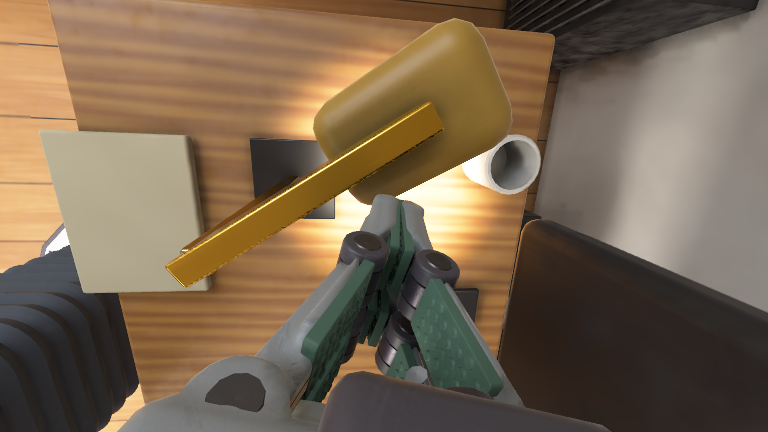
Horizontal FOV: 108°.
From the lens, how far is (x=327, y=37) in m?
0.39

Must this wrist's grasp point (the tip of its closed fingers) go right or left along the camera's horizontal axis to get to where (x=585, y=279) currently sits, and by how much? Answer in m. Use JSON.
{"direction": "right", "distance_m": 0.113}

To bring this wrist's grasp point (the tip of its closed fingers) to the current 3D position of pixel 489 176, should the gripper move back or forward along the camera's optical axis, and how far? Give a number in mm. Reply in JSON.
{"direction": "forward", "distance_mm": 243}

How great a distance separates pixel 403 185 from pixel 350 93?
0.07 m

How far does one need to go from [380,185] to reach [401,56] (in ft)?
0.25

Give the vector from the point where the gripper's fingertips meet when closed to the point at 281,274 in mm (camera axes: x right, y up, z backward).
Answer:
(-173, -79, -341)

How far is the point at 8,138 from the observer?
1034 mm

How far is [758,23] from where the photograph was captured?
0.61m

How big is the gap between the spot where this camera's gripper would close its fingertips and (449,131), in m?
0.09

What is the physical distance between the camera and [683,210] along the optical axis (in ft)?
2.46

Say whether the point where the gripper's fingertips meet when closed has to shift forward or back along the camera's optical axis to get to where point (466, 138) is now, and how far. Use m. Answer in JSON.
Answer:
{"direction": "forward", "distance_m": 0.031}

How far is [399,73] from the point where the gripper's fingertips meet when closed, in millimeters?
103

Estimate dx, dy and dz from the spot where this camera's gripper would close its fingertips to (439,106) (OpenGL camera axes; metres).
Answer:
(0.031, 0.082, -0.026)

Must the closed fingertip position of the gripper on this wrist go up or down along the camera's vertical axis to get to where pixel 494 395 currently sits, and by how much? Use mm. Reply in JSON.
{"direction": "down", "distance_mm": 19}

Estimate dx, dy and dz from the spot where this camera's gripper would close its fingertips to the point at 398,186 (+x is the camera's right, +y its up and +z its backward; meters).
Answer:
(0.009, 0.039, -0.052)

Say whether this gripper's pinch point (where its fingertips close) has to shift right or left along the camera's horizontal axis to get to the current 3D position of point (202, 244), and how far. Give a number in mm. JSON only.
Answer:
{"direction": "left", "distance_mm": 91}

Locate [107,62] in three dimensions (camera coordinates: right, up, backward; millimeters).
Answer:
(-360, 200, -368)

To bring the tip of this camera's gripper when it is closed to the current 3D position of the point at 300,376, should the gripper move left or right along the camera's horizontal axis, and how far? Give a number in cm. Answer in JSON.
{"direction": "left", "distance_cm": 1.6}

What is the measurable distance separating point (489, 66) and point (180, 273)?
0.645ft

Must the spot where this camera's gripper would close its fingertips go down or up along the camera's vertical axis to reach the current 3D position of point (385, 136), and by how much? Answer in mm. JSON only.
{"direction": "up", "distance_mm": 59}
